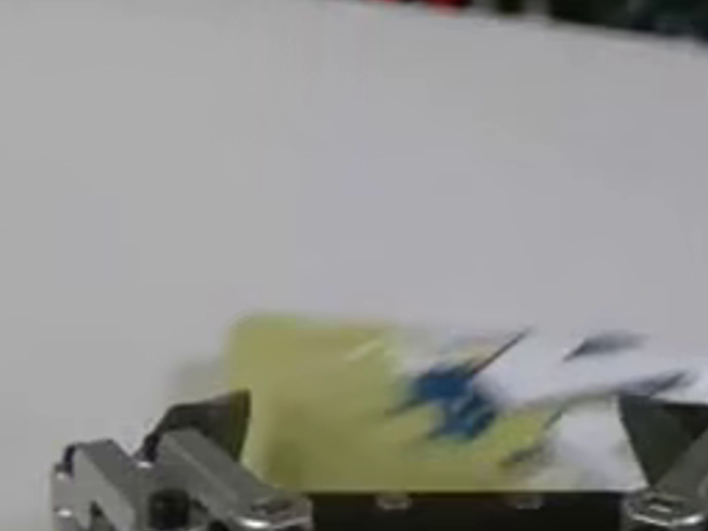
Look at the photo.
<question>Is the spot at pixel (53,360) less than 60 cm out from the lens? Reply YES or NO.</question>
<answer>YES.</answer>
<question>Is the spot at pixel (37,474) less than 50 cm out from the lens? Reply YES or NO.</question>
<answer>YES.</answer>
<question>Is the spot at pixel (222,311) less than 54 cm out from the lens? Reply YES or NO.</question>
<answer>YES.</answer>
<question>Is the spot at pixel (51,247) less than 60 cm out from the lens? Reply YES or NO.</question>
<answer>YES.</answer>
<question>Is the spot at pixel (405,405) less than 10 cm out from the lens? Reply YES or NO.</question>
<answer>NO.</answer>
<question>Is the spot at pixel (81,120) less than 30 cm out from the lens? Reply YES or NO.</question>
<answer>NO.</answer>
